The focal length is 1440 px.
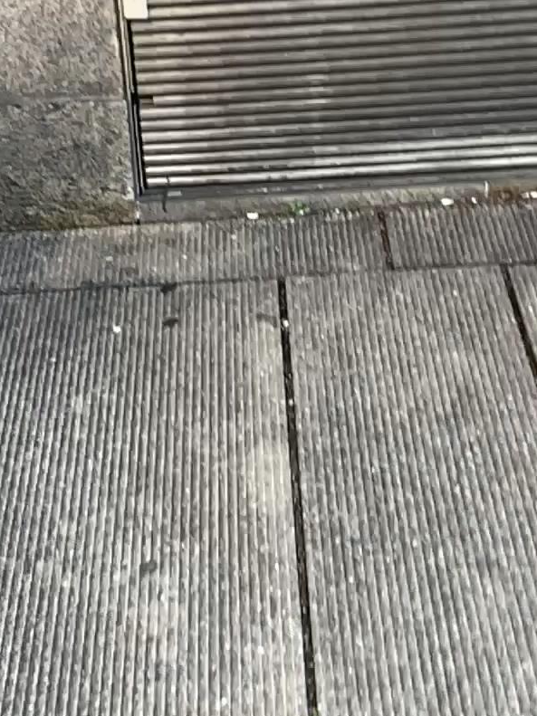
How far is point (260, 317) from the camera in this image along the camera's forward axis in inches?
100

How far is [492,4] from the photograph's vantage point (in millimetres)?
2537

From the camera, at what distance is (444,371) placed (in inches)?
94.1

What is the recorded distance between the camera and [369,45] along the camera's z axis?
2580 mm

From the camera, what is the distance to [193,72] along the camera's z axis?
2.61 m

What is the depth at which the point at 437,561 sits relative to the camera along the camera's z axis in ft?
6.70

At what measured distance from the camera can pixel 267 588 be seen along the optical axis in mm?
2008

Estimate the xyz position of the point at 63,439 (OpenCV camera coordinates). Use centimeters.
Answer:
(-33, 13, 229)

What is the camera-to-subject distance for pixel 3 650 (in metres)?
1.93

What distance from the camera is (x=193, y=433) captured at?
230 cm
